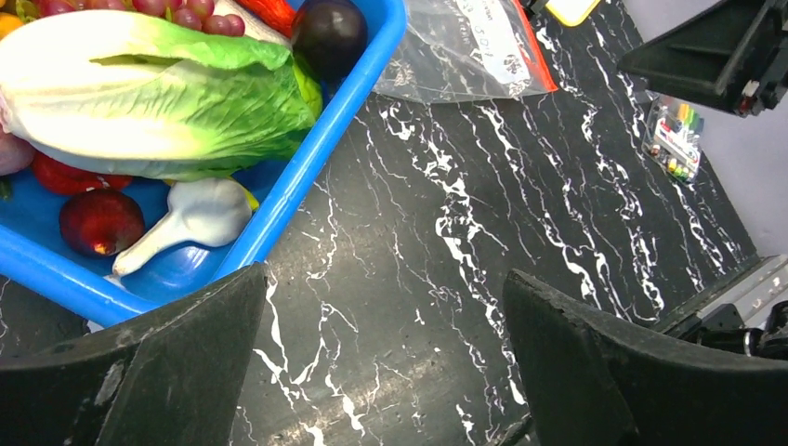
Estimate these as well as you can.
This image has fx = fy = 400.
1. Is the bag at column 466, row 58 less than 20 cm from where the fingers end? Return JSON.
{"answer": false}
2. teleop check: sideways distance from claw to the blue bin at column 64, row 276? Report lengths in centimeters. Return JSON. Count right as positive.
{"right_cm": -14.9}
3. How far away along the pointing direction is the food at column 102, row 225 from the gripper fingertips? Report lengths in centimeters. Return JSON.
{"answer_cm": 8.5}
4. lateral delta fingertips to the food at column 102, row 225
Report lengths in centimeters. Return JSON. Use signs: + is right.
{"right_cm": -18.4}
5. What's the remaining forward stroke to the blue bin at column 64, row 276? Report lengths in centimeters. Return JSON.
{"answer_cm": 1.9}
